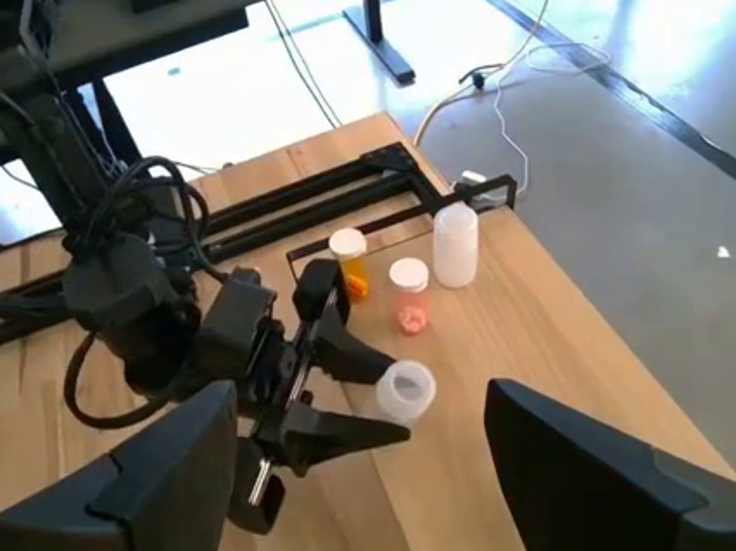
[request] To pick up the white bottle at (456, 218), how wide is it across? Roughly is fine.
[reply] Best guess: 33 mm.
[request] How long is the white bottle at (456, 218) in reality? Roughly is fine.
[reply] 65 mm or so.
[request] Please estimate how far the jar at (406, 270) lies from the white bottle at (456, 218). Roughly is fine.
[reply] They're about 54 mm apart.
